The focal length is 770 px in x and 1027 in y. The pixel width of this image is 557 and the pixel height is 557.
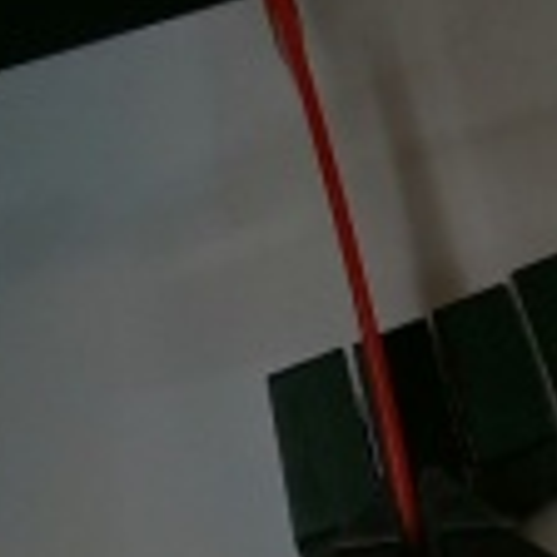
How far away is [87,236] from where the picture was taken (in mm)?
252

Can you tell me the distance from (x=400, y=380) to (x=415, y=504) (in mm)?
54

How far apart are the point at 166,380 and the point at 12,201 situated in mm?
79

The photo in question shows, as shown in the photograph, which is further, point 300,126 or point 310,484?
point 300,126

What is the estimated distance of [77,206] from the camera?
0.847ft

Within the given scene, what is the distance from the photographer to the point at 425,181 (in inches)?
9.09

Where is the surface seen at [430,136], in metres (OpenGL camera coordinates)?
(0.047, 0.033, -0.238)

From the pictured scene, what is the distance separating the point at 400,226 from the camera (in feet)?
0.741

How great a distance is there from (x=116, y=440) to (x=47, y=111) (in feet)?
0.336

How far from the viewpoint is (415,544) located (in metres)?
0.115

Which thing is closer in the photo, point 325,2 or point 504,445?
point 504,445

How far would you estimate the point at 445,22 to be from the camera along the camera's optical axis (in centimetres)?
25.8

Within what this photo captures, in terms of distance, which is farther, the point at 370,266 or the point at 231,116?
the point at 231,116

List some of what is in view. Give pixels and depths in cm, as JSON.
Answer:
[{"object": "roll", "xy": [519, 370], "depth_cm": 16.6}]

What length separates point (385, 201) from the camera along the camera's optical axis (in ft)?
0.758

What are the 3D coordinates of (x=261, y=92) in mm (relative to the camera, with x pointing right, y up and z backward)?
(-5, 45, -262)

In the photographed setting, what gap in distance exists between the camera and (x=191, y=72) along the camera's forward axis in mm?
273

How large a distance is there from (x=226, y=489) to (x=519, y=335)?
0.271 feet
